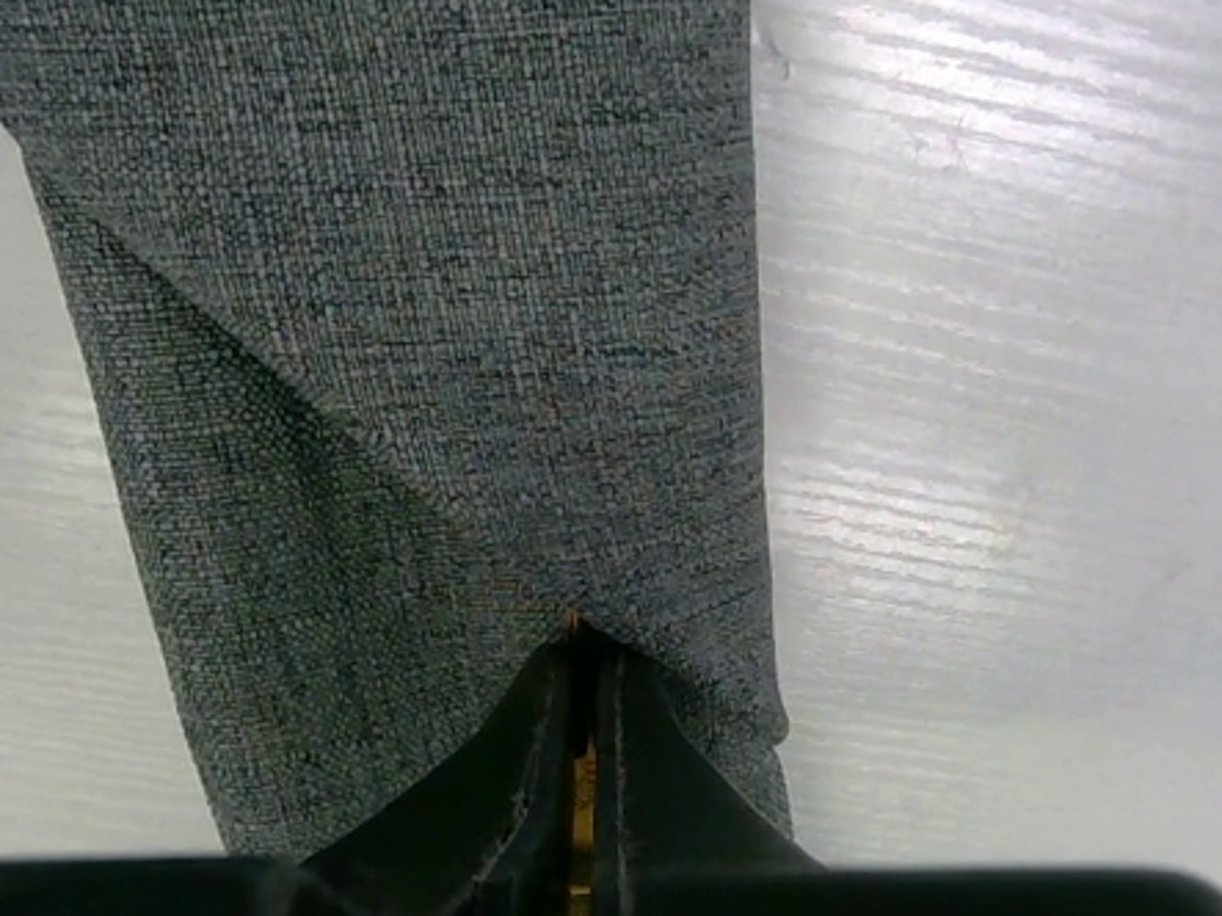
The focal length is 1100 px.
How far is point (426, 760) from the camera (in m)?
0.17
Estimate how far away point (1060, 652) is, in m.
0.17
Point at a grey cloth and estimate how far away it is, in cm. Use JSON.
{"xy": [384, 133], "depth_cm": 13.7}
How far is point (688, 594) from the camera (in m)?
0.15
